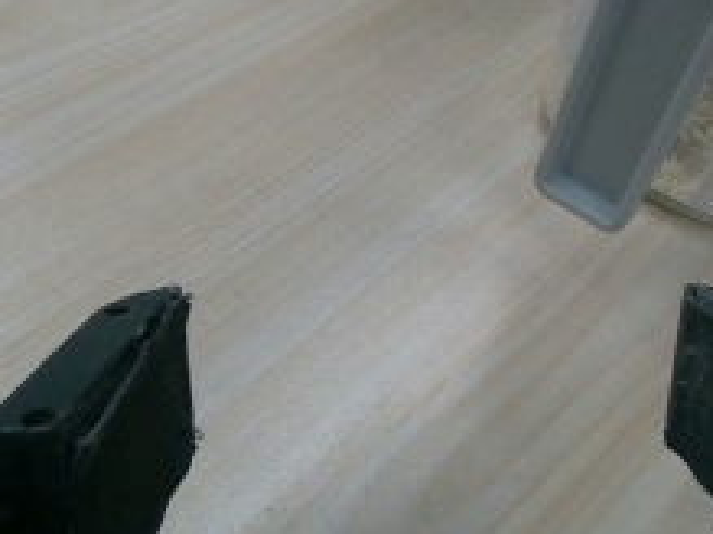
(1) Distance between the surface at (x=551, y=467) and the surface at (x=421, y=17) please
Roughly is fine. Tell me briefly.
Solution: Taking depth into account, the surface at (x=551, y=467) and the surface at (x=421, y=17) are 6 inches apart.
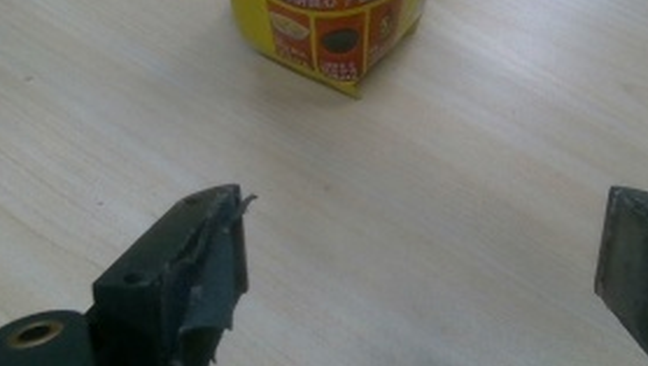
(2) Distance between the surface at (x=213, y=73) and the surface at (x=75, y=248) please
Roughly is fine. Tell me briefly.
Solution: Taking depth into account, the surface at (x=213, y=73) and the surface at (x=75, y=248) are 3 inches apart.
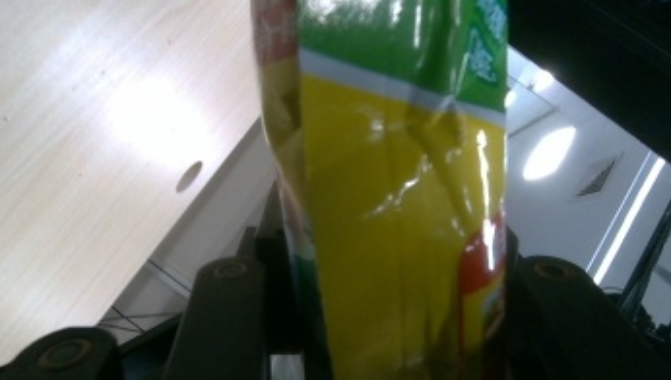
(3) Distance between the surface at (x=173, y=72) and the surface at (x=559, y=315) please
Roughly is fine. Tell me briefly.
Solution: Taking depth into account, the surface at (x=173, y=72) and the surface at (x=559, y=315) are 14 inches apart.
